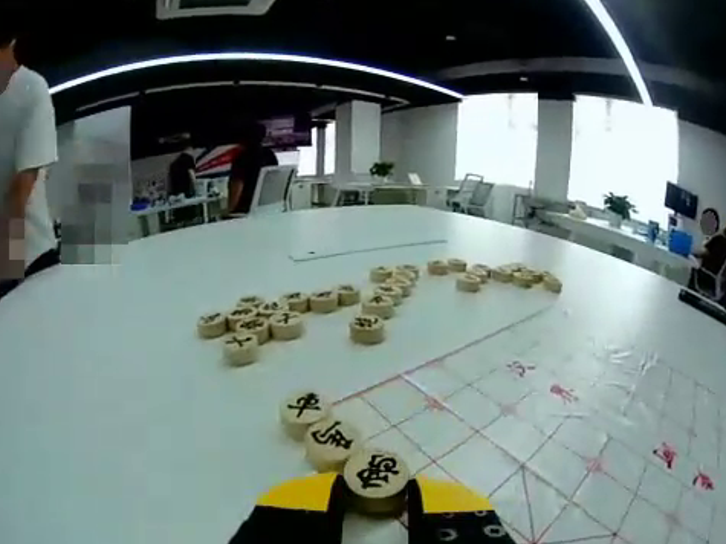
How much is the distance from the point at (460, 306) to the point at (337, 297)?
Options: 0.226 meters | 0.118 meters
0.118 meters
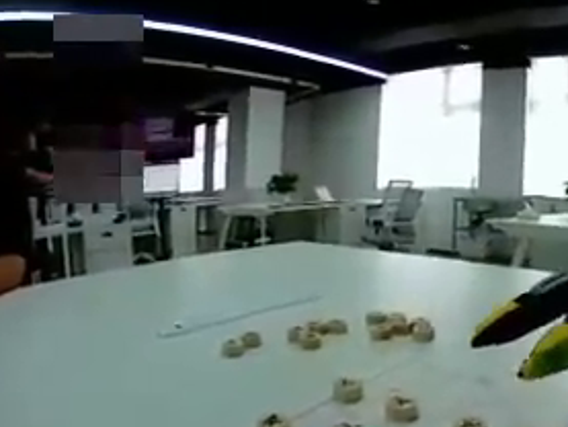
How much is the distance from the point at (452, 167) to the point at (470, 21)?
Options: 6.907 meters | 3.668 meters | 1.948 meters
1.948 meters
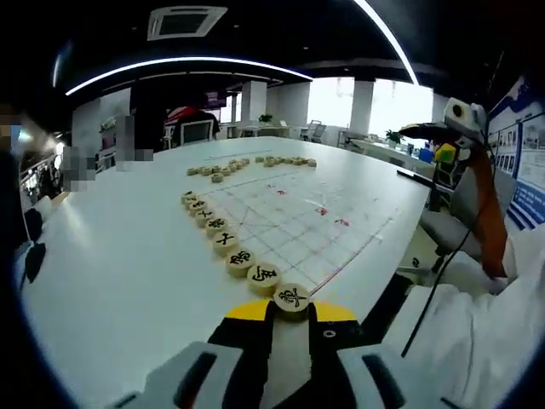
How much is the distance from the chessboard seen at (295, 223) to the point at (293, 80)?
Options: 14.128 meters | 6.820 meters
6.820 meters
